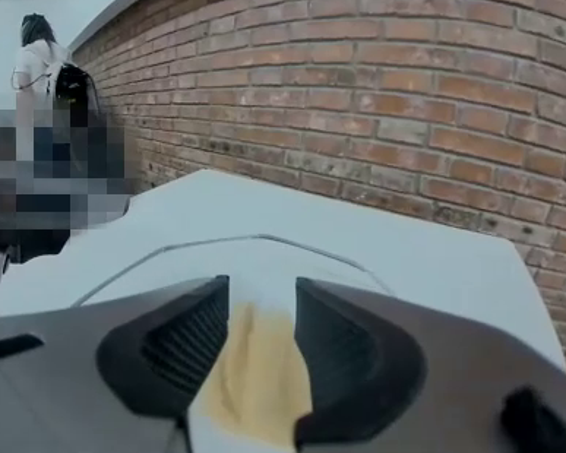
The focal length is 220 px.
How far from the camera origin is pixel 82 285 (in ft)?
0.827

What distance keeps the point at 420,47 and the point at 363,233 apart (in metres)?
0.426

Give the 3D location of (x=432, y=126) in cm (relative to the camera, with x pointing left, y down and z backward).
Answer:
(-35.0, -21.0, -42.6)

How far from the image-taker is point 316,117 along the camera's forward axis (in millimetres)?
538

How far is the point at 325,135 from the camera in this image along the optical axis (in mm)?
552

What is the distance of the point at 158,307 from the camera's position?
72mm

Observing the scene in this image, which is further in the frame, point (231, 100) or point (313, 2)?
point (231, 100)

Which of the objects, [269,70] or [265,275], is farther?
[269,70]

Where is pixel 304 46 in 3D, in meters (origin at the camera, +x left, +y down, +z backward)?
(-0.070, -0.460, -0.450)

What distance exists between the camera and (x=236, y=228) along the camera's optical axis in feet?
1.333

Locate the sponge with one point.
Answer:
[256,374]

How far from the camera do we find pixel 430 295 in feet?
0.951

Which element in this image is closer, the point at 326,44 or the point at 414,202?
the point at 326,44

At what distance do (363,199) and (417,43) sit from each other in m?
0.410

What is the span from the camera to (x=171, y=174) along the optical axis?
980 millimetres

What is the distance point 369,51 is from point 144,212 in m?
0.634

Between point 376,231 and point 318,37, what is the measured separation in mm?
486

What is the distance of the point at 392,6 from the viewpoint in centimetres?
31.8
